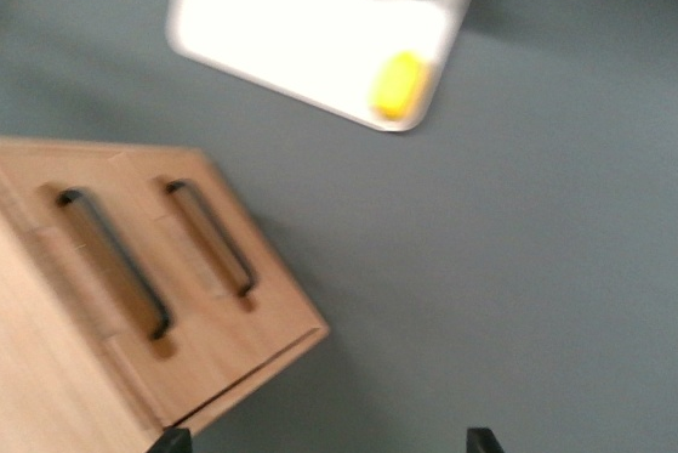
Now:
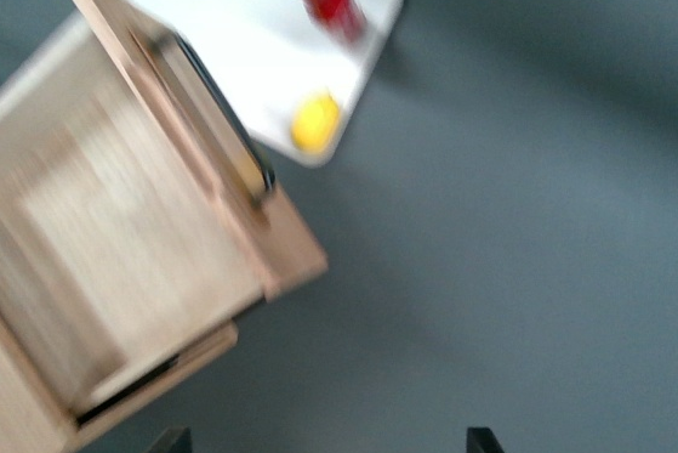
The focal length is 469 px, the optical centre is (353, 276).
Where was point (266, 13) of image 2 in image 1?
out of view
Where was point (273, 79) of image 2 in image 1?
[350, 39]
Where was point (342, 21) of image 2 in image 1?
out of view
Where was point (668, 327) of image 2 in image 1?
out of view
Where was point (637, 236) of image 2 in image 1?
out of view
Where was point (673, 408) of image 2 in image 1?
out of view
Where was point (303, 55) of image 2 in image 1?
[383, 6]
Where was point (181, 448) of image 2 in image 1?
on the gripper
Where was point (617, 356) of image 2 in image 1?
out of view
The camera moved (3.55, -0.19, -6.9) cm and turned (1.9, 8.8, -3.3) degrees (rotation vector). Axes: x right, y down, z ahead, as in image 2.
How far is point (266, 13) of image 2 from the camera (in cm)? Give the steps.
Same point in image 1: out of view, so can't triangulate
Depth by eye ≈ 62.4 cm
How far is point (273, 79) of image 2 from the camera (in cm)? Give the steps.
Same point in image 1: (350, 39)
Lens distortion: small
Corrected for the turn = (350, 39) rotated by (-1.9, -8.8, 3.3) degrees = (291, 54)
Shift in y = 54 - 79 = -25 px
Pixels from centre = 54 - 276 = -222 px
Depth = (focal length × move down - pixels from centre × move ahead) / shift = (469 × (-0.19) - (-222) × (-6.9)) / (-25) = (-89.11 - 1531.8) / (-25) = -1620.91 / (-25) = 64.8 cm
